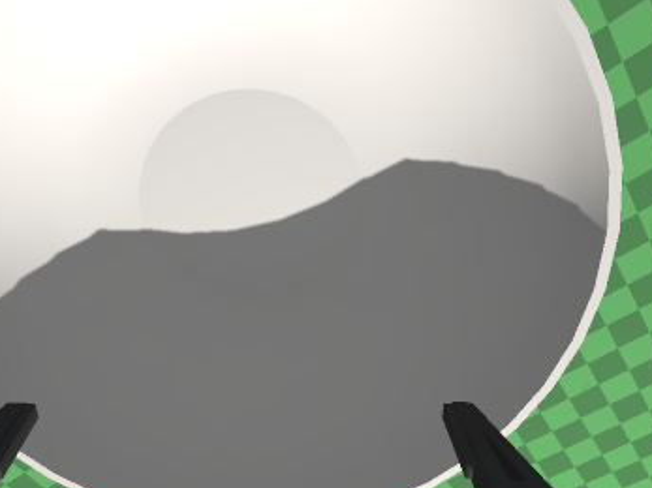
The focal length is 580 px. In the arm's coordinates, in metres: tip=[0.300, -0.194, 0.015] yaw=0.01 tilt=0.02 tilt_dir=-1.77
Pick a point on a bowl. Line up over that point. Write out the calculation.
Bowl: pixel (237, 218)
Spot straight below the gripper: (256, 258)
Offset right in the picture ≈ -0.006 m
Offset up in the picture ≈ 0.015 m
Picture right, in the arm's axes = (cos(yaw), sin(yaw)) = (cos(0.01), sin(0.01)) = (1.000, 0.010)
Picture up, in the arm's axes = (-sin(yaw), cos(yaw)) = (-0.010, 1.000)
Move = offset right × picture right + offset up × picture up = -0.006 × (1.000, 0.010) + 0.015 × (-0.010, 1.000) = (-0.006, 0.015) m
Goal = tip + move = (0.300, -0.194) + (-0.006, 0.015) = (0.294, -0.179) m
Distance to move = √((-0.006)² + 0.015²) = 0.016 m
Lined up already (within 0.02 m)? 0.016 < 0.02, so yes
